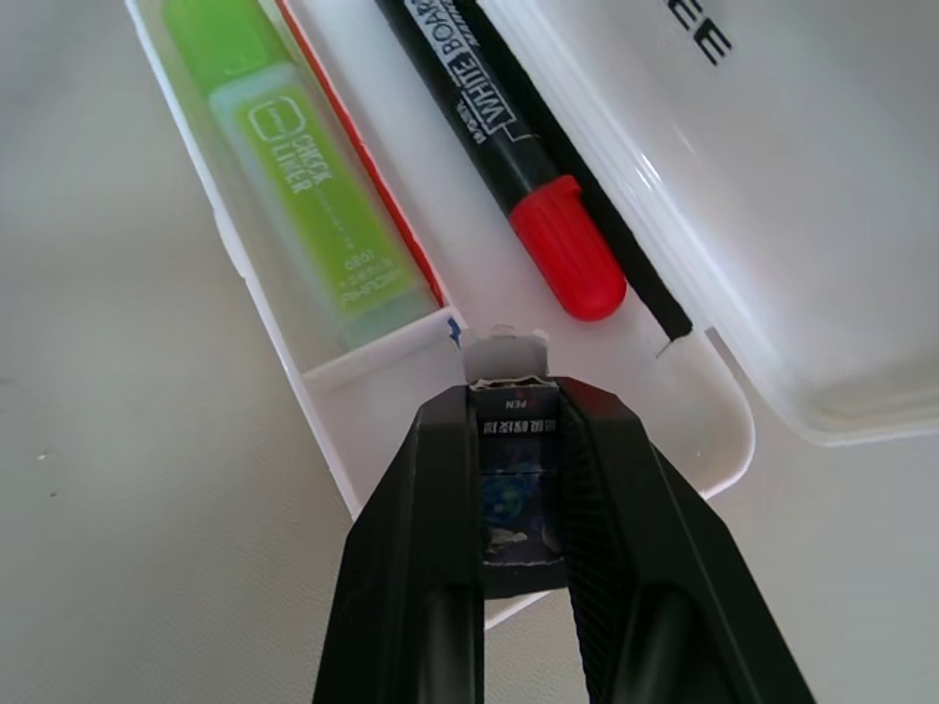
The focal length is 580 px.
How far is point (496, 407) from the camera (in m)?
0.092
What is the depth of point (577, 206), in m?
0.129
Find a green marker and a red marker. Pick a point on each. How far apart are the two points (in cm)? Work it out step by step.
Green marker: at (370, 285), depth ≈ 12.1 cm
Red marker: at (539, 198), depth ≈ 12.8 cm
Offset across the image ≈ 4.1 cm
Depth offset = 12.8 − 12.1 = 0.7 cm
Distance = √(offset across the image² + depth offset²) = √(4.1² + 0.7²) = 4.2 cm
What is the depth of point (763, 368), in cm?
11.7
